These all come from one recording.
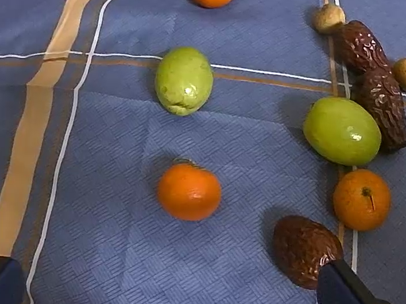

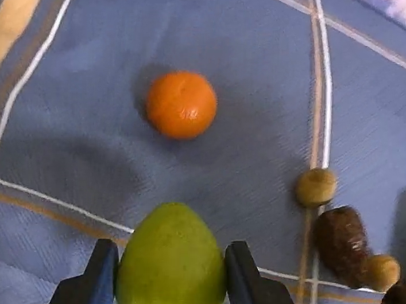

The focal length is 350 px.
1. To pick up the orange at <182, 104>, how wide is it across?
4.0 centimetres.
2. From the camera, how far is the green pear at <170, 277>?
10.5 centimetres.
